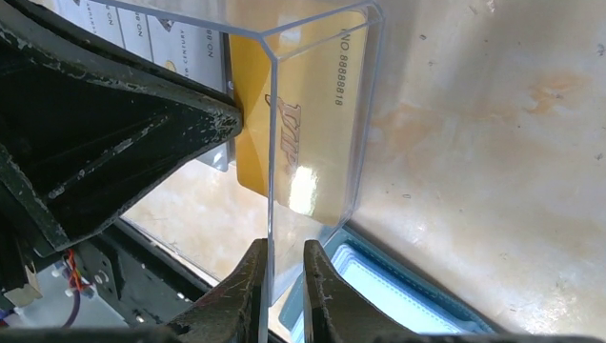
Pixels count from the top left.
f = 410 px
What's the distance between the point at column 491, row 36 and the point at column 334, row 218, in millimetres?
About 93 mm, straight-line.
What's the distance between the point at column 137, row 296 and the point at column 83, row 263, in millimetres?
About 79 mm, straight-line.
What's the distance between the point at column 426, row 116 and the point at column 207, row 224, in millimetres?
About 163 mm, straight-line.
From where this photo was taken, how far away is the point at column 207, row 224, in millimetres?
Around 259 mm.
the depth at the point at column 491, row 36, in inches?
About 4.8 in from the camera.
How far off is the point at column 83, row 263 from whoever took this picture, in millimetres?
410 mm, roughly.
